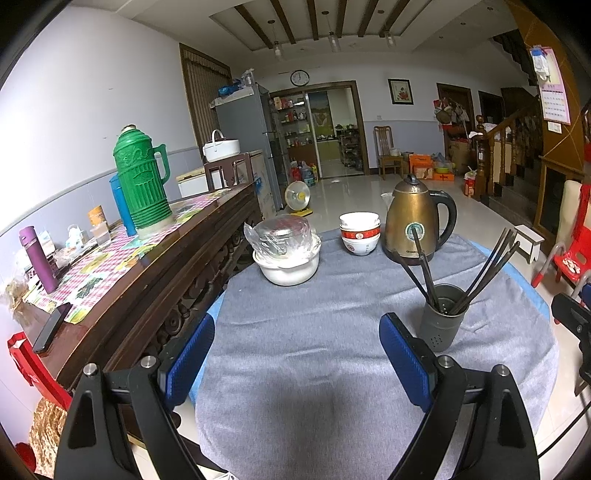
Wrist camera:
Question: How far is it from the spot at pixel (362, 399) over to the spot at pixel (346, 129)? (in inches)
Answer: roughly 204.5 in

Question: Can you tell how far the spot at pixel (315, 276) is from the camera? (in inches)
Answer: 24.3 in.

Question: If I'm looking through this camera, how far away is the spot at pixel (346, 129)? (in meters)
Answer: I'd say 4.418 m.

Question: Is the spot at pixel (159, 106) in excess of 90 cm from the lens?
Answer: Yes

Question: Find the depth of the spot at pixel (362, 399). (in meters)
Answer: Its depth is about 0.296 m.

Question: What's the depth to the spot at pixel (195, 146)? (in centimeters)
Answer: 219.7 cm, roughly.

